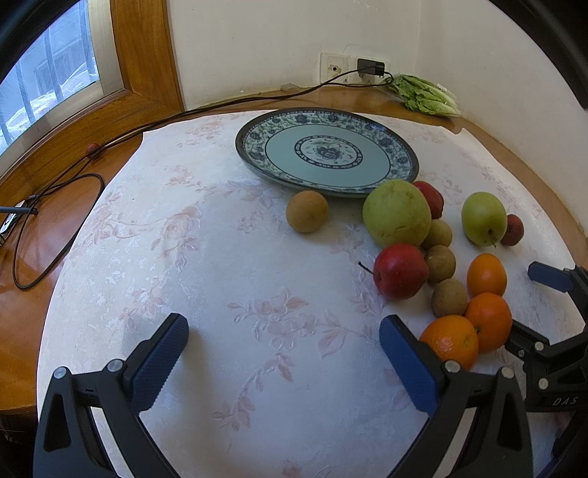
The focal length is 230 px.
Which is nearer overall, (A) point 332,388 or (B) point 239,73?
(A) point 332,388

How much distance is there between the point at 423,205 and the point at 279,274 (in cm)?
9.4

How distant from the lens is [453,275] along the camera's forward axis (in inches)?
5.17

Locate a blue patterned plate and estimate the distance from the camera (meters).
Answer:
[402,152], 0.211 meters

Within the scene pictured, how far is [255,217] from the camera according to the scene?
0.519ft

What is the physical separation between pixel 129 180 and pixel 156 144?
0.09 metres

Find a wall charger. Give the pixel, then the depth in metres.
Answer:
[371,66], 0.441 metres

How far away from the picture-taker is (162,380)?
0.227ft

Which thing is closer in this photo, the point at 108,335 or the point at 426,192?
the point at 108,335

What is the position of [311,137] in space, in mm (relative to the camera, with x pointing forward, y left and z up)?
(236, -20, 112)

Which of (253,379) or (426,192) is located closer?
(253,379)

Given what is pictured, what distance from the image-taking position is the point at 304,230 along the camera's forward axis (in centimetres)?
14.5

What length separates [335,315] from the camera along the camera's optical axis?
0.11m

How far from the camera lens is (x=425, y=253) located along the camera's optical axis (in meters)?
0.14

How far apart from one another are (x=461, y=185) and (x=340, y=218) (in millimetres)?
173

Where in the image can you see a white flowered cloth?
[225,280]

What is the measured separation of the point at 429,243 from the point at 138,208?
229mm

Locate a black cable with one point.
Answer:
(102, 178)

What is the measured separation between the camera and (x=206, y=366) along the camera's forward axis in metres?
0.09

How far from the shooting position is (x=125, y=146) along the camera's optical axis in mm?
284

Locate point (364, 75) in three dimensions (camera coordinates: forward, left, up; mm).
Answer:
(507, -200, 458)
